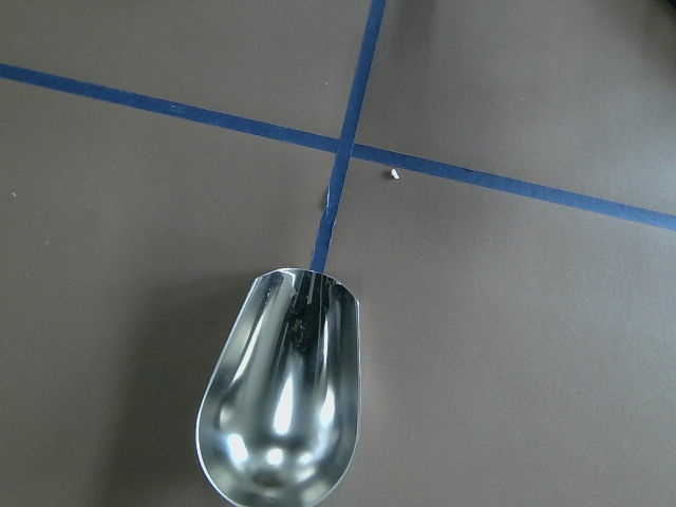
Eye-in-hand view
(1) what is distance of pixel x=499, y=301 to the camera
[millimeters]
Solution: 338
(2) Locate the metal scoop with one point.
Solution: x=283, y=401
